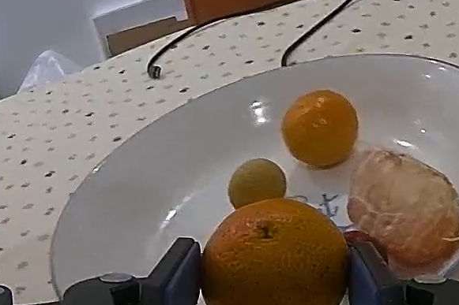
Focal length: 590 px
**Question:** For someone looking through this camera's viewfinder, is the small mandarin at <318, 129> on their right or left?
A) left
B) right
**Answer:** B

**Question:** Spin the picture half a turn in its own plane. Which side of the peeled citrus is the small mandarin at <318, 129> on then, left or right?
A) right
B) left
**Answer:** A

